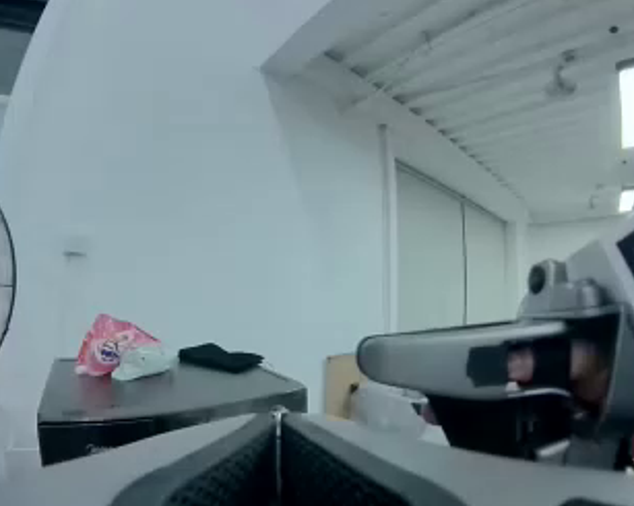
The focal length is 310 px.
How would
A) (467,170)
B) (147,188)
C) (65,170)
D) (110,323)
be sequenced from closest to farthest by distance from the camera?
(110,323), (65,170), (147,188), (467,170)

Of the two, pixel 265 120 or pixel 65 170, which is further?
pixel 265 120

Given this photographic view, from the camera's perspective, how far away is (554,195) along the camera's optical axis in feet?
14.062

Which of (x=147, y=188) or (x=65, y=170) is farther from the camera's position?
(x=147, y=188)

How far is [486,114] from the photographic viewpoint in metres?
2.612

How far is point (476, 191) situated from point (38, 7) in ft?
14.987

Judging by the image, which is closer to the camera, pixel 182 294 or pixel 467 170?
pixel 182 294

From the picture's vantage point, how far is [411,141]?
2828 millimetres

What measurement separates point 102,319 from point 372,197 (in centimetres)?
199.9

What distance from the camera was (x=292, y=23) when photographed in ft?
4.841

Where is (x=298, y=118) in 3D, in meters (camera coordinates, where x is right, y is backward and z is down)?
(-0.104, -1.895, -0.859)

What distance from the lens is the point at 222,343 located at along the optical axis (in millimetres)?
1417

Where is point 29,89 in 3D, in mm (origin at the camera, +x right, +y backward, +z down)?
(-1172, -884, -704)

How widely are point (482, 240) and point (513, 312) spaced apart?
134.1 centimetres

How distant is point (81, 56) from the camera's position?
103.3cm

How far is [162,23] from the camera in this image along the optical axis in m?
1.300

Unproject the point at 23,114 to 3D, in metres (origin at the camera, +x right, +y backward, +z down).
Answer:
(-1.171, -0.873, -0.583)

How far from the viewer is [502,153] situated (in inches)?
129.81

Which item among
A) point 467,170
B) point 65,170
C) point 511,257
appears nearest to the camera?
point 65,170

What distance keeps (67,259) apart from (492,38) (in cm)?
267.7

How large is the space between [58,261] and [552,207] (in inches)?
246.04

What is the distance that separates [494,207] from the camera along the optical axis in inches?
167.43

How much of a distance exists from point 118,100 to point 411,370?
5.163 feet
